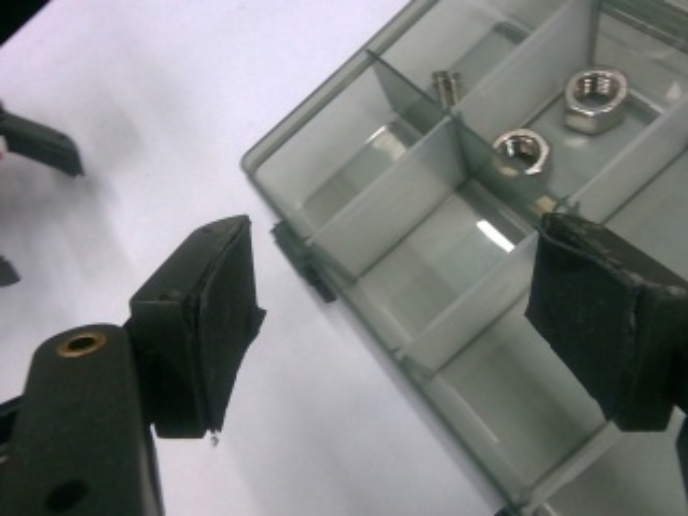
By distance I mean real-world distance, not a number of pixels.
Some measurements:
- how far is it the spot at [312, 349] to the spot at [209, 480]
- 6 cm
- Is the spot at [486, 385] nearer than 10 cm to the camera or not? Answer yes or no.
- no
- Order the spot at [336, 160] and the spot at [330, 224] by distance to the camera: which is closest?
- the spot at [330, 224]
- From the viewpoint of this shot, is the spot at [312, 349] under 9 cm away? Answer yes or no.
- no
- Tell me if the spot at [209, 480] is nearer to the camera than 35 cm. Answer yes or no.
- yes
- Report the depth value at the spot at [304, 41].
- 25 cm
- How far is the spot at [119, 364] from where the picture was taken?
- 7 cm
